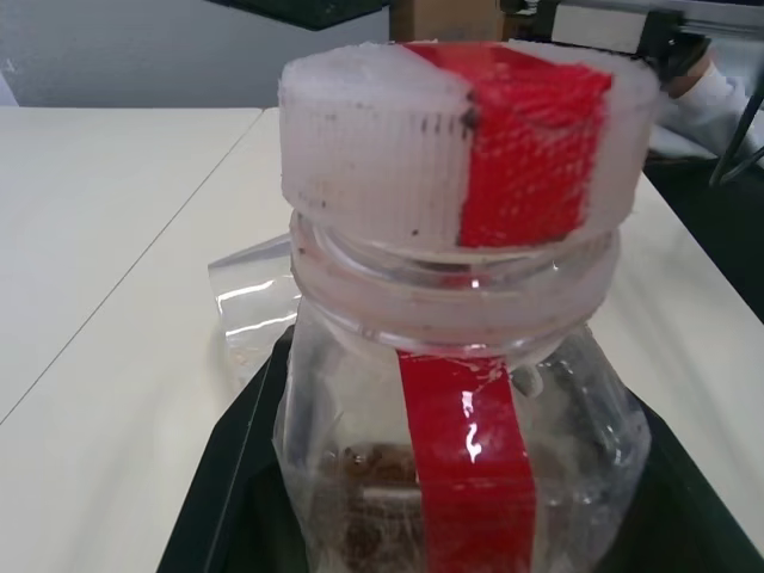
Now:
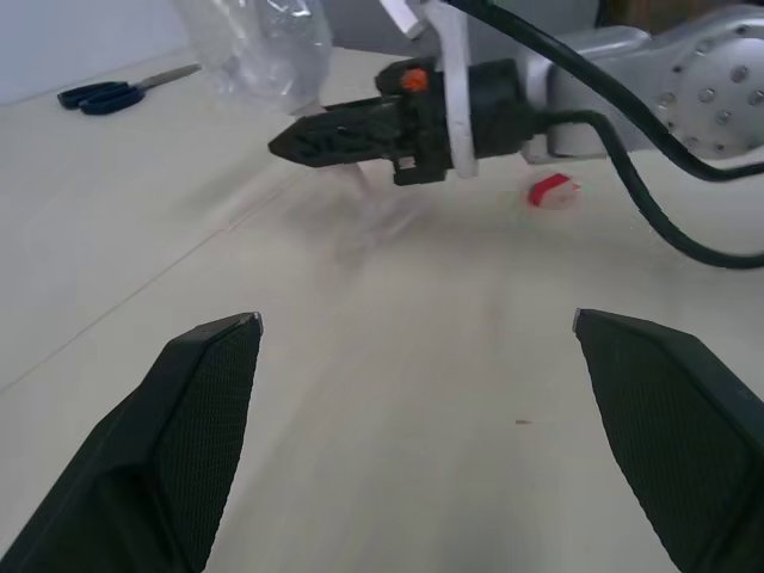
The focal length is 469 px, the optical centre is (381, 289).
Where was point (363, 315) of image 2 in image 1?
hidden
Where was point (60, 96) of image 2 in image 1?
out of view
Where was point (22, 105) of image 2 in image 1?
out of view
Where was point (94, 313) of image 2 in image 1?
out of view
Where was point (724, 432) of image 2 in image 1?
on the gripper
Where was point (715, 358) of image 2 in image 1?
on the gripper
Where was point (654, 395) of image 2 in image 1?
on the gripper
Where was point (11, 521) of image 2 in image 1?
out of view
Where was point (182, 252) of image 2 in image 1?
out of view
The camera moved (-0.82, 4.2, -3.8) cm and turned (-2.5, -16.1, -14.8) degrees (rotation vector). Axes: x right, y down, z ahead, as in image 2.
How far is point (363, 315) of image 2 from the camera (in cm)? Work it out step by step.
In image 1: hidden, so can't triangulate
Estimated depth ≈ 25.3 cm
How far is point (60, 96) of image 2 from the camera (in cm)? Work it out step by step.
In image 1: out of view, so can't triangulate
Estimated depth ≈ 51.6 cm
